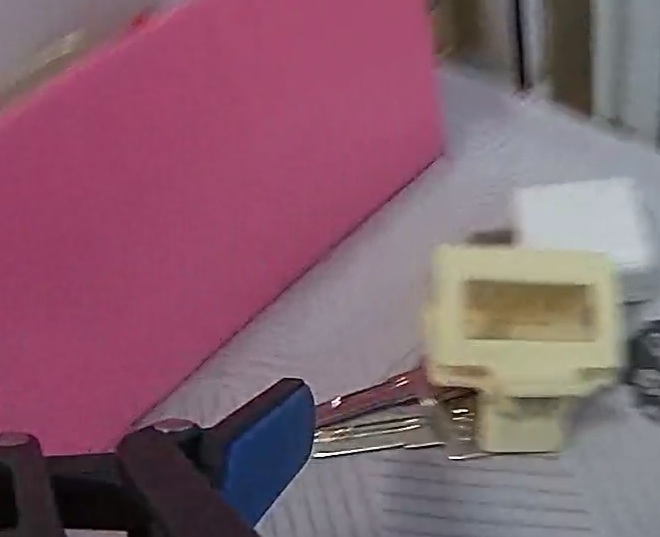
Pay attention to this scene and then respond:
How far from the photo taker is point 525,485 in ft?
0.641

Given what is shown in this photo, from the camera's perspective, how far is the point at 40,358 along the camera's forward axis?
198 mm

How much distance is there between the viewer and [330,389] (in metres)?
0.234

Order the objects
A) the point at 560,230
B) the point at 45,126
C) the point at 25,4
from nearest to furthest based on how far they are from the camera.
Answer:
the point at 45,126 < the point at 560,230 < the point at 25,4

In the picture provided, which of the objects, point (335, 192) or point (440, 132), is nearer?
point (335, 192)

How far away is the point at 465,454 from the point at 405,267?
0.078m

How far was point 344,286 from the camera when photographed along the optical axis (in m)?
0.263

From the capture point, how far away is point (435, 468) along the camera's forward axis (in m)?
0.206

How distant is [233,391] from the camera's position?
0.794ft

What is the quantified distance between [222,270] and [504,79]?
4.145ft

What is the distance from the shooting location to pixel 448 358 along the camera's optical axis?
0.195 meters

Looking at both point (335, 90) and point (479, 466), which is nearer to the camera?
point (479, 466)

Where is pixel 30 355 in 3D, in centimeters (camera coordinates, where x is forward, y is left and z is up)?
(19.6, 8.4, -2.4)

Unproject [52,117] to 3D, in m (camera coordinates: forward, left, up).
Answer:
(0.173, 0.070, 0.035)

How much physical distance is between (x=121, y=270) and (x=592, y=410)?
142mm

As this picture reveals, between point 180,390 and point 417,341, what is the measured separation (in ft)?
0.265

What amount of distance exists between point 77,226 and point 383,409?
104 mm

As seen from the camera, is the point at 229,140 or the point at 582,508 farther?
the point at 229,140

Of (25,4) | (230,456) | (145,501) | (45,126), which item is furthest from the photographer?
(25,4)

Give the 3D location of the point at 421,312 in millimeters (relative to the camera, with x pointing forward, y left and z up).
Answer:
(247, -30, -14)

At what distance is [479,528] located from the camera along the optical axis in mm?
191

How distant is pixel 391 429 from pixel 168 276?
0.080m

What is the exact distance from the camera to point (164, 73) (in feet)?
0.628
